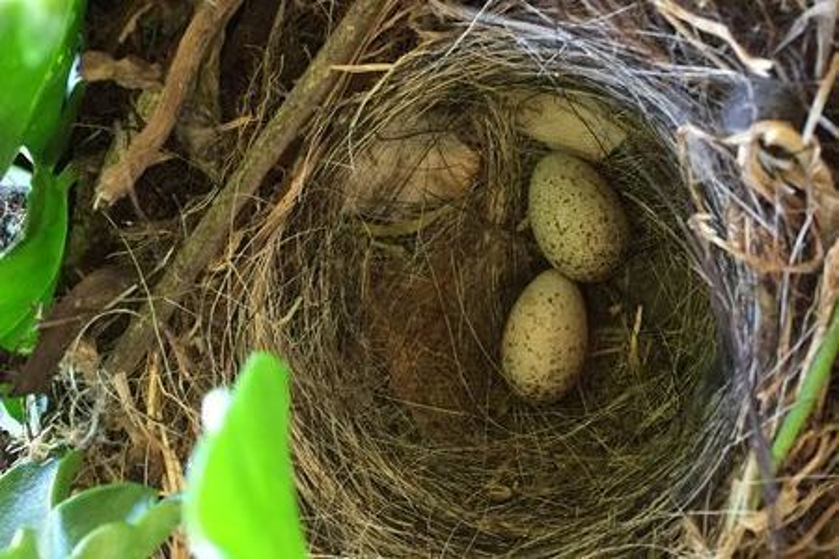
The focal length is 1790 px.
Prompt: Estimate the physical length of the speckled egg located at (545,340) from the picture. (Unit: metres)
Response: 0.021 meters

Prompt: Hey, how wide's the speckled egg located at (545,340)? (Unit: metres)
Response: 0.013 meters

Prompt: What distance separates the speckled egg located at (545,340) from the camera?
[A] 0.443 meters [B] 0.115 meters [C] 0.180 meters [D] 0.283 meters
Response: D

